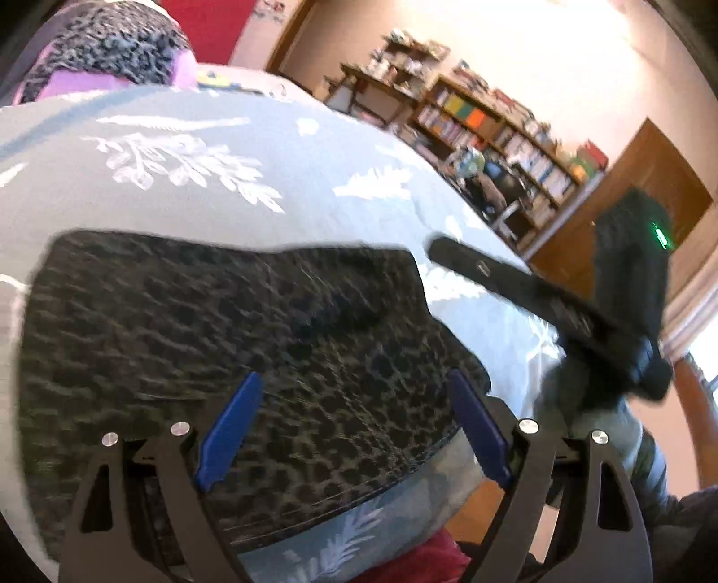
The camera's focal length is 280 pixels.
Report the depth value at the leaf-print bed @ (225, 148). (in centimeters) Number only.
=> 35.3
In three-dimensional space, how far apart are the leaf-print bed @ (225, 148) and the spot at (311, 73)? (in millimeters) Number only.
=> 4547
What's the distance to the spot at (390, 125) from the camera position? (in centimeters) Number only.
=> 228.9
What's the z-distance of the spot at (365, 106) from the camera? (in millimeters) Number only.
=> 2789
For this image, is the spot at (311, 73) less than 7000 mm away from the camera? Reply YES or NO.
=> YES
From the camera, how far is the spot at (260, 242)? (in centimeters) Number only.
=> 26.7
